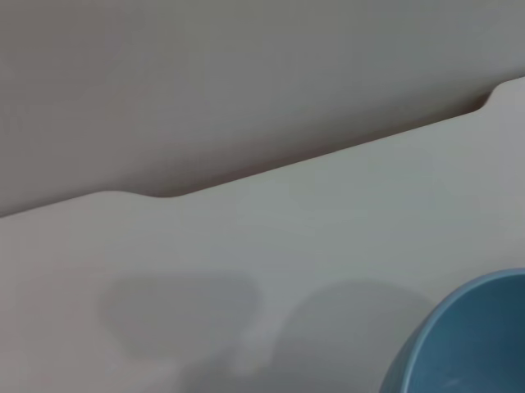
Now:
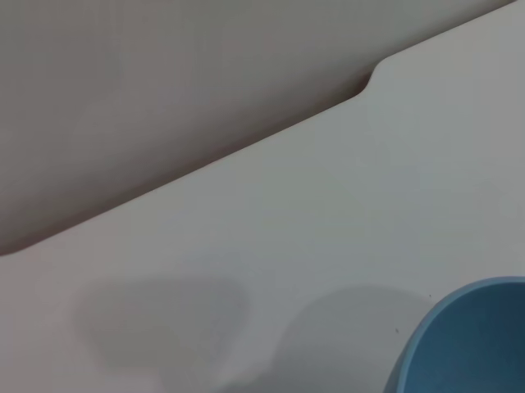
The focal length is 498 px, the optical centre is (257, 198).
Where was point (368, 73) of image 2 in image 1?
[485, 93]
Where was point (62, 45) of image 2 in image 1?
[260, 27]
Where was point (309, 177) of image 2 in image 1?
[429, 173]
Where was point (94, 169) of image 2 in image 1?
[243, 137]
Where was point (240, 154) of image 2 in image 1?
[368, 144]
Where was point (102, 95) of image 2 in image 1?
[272, 73]
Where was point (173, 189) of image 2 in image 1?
[307, 164]
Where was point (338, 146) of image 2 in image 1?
[457, 151]
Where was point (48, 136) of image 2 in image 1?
[222, 101]
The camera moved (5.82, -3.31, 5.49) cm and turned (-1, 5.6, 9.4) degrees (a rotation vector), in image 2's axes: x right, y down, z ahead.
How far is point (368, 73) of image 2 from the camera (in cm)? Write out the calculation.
Same point in image 1: (485, 93)
Lens distortion: small
With the camera's turn undone = (485, 93) rotated by (1, -5.6, -9.4) degrees = (410, 57)
Disparity in x = 410 - 368 = 42 px
Pixels from centre = 410 - 257 = 153 px
Depth = (focal length * move right - pixels from centre * move ahead) / disparity = (498 * 5.82 - 153 * 5.49) / 42 = (2898.36 - 839.97) / 42 = 2058.39 / 42 = 49.0 cm
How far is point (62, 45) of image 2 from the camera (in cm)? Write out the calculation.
Same point in image 1: (260, 27)
Lens distortion: small
With the camera's turn undone = (260, 27) rotated by (1, -5.6, -9.4) degrees = (182, 22)
Disparity in x = 182 - 62 = 120 px
Pixels from centre = 182 - 257 = -75 px
Depth = (focal length * move right - pixels from centre * move ahead) / disparity = (498 * 5.82 - (-75) * 5.49) / 120 = (2898.36 - (-411.75)) / 120 = 3310.11 / 120 = 27.6 cm
